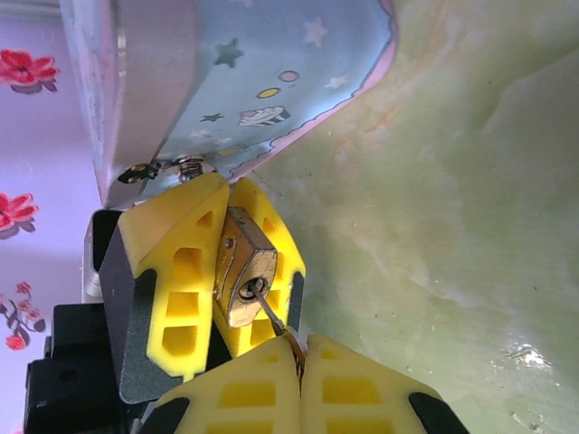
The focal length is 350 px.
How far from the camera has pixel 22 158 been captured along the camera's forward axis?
646 millimetres

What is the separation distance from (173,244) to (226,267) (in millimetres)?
17

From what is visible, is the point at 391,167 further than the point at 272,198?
No

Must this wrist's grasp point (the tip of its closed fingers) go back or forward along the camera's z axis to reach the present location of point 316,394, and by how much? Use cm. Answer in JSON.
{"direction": "back", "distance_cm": 2.9}

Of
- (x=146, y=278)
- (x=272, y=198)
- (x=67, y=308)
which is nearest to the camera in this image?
(x=146, y=278)

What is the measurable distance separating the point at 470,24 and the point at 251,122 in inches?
2.76

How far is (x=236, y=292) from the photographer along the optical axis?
103 mm

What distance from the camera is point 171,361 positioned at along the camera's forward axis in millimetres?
106

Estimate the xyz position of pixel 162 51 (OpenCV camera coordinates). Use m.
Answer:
(-0.029, -0.036, 0.077)

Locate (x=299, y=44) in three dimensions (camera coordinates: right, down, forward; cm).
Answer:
(0.2, -4.5, 9.1)

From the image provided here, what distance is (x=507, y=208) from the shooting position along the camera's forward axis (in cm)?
8.3

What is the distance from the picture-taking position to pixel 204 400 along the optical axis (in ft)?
0.21

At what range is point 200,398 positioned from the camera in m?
0.06

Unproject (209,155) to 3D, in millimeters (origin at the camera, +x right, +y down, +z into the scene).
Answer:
(-33, -25, 141)

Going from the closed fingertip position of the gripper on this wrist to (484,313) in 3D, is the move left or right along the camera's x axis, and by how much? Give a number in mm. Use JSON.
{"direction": "right", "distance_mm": 49}

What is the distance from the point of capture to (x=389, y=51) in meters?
0.10

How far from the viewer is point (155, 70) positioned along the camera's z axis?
8.0cm

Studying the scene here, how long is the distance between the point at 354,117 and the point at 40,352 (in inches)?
29.35

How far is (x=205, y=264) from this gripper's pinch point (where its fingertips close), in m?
0.04

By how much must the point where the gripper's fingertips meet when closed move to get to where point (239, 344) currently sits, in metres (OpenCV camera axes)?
(-0.020, 0.006, 0.026)

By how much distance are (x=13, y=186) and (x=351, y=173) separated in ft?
2.41

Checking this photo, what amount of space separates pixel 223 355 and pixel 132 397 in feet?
0.11

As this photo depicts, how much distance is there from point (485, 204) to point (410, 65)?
44 mm

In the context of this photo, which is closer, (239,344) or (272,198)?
(239,344)

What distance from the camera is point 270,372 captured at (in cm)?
7.2

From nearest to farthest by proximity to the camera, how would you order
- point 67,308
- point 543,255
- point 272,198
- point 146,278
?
1. point 543,255
2. point 146,278
3. point 67,308
4. point 272,198
